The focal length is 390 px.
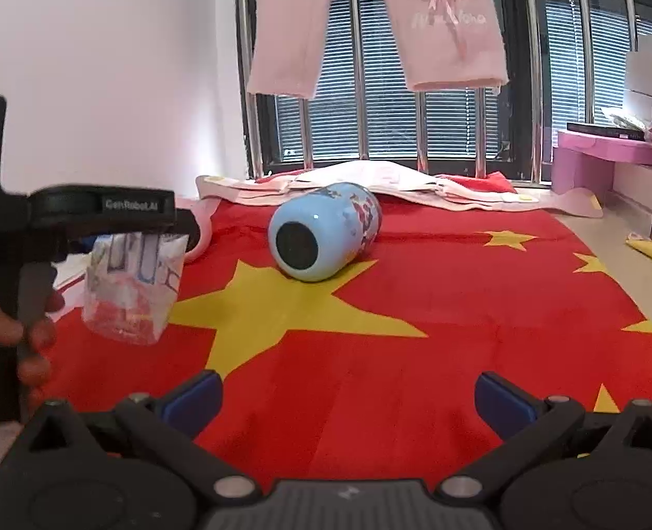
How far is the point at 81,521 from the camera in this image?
0.039 meters

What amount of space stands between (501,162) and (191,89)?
77.4cm

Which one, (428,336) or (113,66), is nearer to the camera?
(428,336)

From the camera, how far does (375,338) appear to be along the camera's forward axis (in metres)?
0.267

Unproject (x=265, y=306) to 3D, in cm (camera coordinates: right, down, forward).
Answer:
(-5.3, 3.6, 33.2)

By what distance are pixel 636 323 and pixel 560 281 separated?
9.9 cm

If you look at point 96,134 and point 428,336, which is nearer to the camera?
point 428,336

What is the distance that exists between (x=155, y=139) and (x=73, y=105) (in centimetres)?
23.9

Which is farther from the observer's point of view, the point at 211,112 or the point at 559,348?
the point at 211,112

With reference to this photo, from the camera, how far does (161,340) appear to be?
28.9 cm

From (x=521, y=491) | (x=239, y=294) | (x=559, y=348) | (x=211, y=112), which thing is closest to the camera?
(x=521, y=491)

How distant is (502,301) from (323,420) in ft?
0.621

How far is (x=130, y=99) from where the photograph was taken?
64.8 centimetres

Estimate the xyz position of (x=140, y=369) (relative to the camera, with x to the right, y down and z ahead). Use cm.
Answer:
(-13.6, 7.4, 25.1)

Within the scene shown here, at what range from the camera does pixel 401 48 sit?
68.1cm

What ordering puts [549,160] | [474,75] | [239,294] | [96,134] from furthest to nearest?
[549,160] → [474,75] → [96,134] → [239,294]

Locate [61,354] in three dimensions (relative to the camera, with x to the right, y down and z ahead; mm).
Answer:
(-233, 74, 273)

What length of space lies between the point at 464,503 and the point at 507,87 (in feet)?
3.117

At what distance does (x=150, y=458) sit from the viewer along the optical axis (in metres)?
0.068

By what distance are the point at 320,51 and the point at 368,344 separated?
26.26 inches

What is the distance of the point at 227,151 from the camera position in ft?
3.389

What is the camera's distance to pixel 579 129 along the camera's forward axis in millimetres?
623

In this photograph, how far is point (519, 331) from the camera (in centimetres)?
25.1
